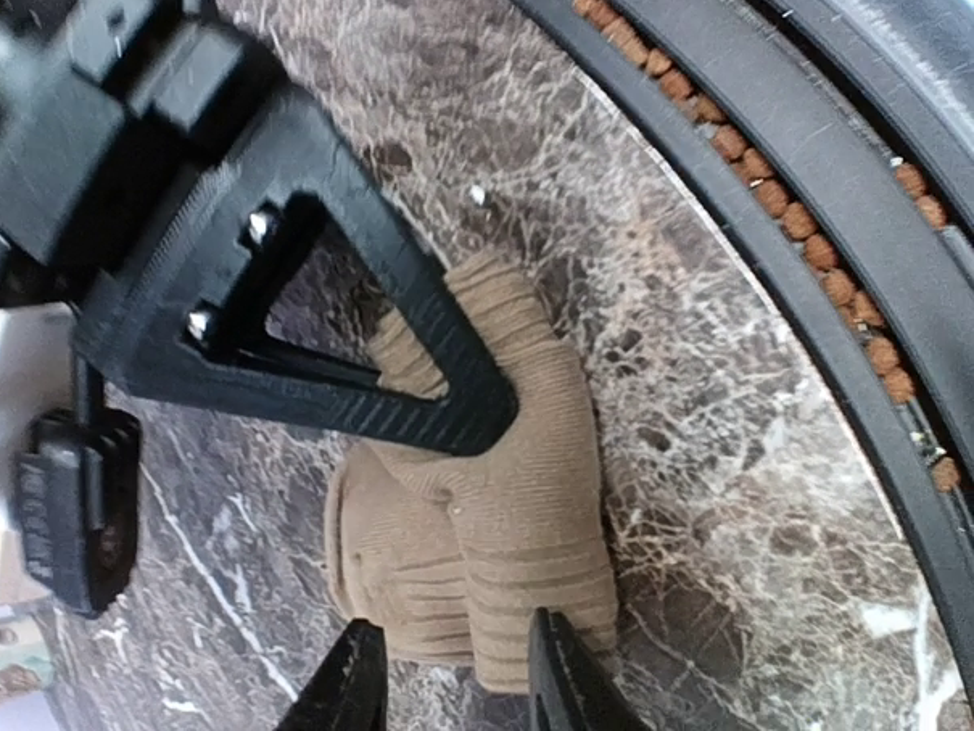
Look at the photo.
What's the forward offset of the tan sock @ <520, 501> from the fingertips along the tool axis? 25 mm.
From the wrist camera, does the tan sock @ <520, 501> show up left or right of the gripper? Right.
